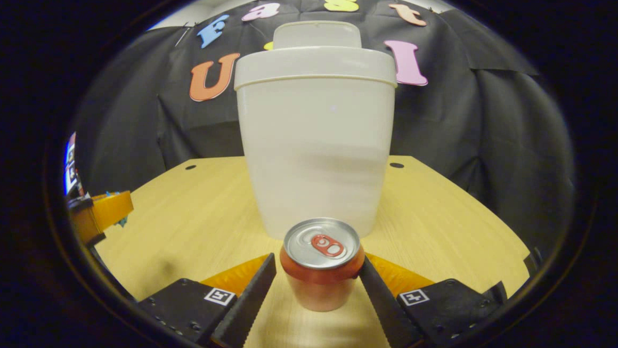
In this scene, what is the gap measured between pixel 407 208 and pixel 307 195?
226mm

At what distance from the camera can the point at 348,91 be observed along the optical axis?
0.15 m

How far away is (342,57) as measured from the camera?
136 millimetres

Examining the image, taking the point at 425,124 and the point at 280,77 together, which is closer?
the point at 280,77

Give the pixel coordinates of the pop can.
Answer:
(322, 262)

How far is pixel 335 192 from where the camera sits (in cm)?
20.7

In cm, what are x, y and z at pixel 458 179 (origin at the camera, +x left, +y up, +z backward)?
(-78.2, -1.7, -63.6)

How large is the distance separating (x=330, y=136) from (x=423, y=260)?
228mm

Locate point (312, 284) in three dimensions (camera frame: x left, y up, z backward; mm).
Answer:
(-1, -87, -96)

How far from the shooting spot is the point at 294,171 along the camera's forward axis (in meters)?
0.20

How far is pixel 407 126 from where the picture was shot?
621 mm

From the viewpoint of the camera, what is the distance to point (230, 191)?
394 millimetres

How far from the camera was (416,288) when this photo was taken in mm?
67

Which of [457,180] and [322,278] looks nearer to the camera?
[322,278]

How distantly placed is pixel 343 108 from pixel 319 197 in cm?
12.3

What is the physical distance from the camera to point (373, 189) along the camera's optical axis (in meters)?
0.20

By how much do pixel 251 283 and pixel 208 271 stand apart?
14.1 centimetres

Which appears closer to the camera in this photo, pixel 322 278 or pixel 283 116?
pixel 322 278
